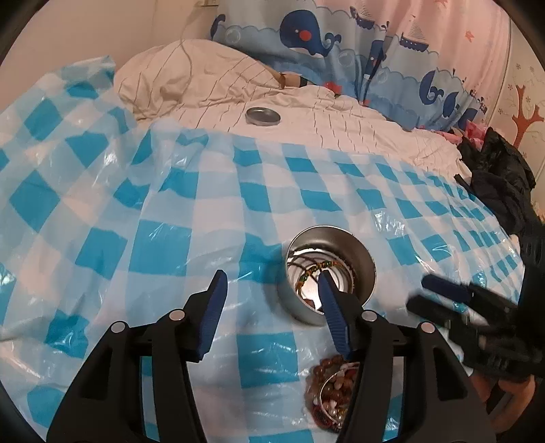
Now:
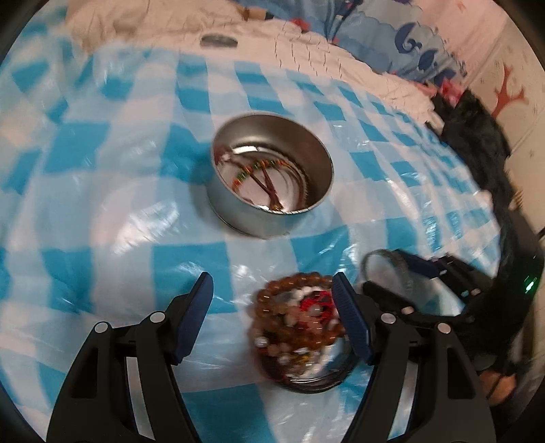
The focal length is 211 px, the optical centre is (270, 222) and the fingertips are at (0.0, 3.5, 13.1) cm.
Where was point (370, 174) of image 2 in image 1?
[405, 260]
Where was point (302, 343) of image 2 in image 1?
[346, 401]
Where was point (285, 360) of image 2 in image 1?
[333, 412]
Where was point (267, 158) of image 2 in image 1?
[322, 259]
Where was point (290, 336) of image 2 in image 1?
[338, 396]
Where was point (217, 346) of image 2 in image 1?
[284, 405]
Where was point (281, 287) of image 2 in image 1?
[332, 363]
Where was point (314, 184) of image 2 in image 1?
[360, 278]
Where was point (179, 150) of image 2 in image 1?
[252, 256]
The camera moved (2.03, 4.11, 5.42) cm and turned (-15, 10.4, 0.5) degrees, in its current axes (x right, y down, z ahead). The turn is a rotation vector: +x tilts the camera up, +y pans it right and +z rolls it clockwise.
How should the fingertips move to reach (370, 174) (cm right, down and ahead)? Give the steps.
Match in image 1: (405, 260)
Lens distortion: too large to triangulate
Estimated depth ≈ 24.1 cm
Right of the camera ≈ 12.6 cm
Down from the camera ≈ -6.0 cm
Offset = (right, down, depth) - fingertips = (12.6, -6.0, 24.1) - (0.0, 3.5, 13.1) = (12.6, -9.5, 11.0) cm
Is that point where the fingertips would close? no
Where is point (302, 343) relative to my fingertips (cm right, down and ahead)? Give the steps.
Match in image 1: (346, 401)
Lens distortion: too large to triangulate
Estimated depth ≈ 12.1 cm
Right of the camera ≈ 2.1 cm
Down from the camera ≈ 8.0 cm
Offset = (right, down, depth) - fingertips = (2.1, 8.0, 12.1) - (0.0, 3.5, 13.1) = (2.1, 4.5, -1.0) cm
Is that point where the fingertips would close? no
